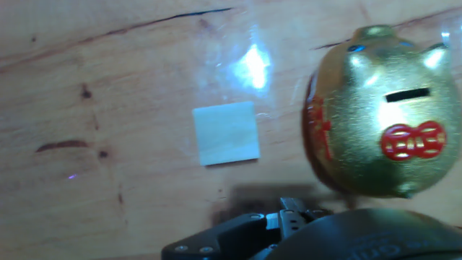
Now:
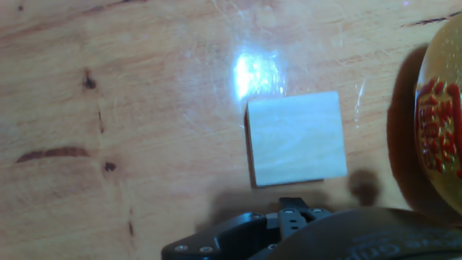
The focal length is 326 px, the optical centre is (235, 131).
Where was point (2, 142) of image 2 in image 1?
[25, 138]
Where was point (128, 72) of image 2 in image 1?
[113, 86]
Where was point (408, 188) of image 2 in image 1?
[315, 165]
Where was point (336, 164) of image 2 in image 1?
[252, 150]
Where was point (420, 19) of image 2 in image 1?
[324, 44]
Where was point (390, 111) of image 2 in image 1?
[302, 112]
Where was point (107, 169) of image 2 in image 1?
[101, 156]
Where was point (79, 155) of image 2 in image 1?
[80, 146]
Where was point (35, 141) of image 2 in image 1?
[48, 137]
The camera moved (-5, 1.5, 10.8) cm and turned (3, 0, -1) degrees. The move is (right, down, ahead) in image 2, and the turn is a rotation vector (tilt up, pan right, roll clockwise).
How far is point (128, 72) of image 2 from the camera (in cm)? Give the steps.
Match in image 1: (113, 86)
Lens distortion: small
Corrected for the turn = (113, 86) rotated by (-3, 0, 1) degrees = (114, 101)
Parallax in y = 101 - 72 = 29 px
Pixels from centre = 101 - 131 = -30 px
Depth = (focal length · move down - pixels from centre · move ahead) / parallax = (326 · 1.5 - (-30) · 10.8) / 29 = (489 - (-324)) / 29 = 813 / 29 = 28.0 cm
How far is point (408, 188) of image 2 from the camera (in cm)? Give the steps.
Match in image 1: (315, 165)
Lens distortion: small
Corrected for the turn = (315, 165) rotated by (-3, 0, 1) degrees = (315, 184)
Parallax in x = 315 - 408 = -93 px
Pixels from centre = 315 - 235 = 80 px
Depth = (focal length · move right - pixels from centre · move ahead) / parallax = (326 · (-5) - 80 · 10.8) / (-93) = (-1630 - 864) / (-93) = -2494 / (-93) = 26.8 cm
